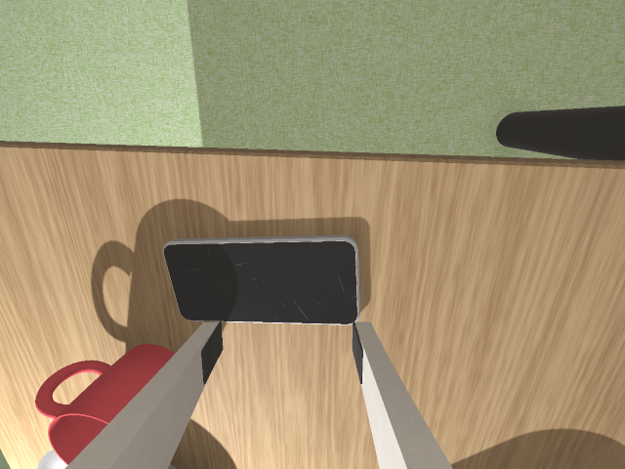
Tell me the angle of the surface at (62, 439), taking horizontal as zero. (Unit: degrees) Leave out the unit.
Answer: 90
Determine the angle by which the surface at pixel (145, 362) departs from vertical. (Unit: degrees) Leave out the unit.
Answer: 4
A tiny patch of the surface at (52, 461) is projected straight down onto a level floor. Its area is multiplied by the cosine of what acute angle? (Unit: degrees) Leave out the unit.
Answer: 41
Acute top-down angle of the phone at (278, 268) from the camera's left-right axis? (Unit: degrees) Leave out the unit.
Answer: 5
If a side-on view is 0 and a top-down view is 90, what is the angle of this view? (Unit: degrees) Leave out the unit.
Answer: 68
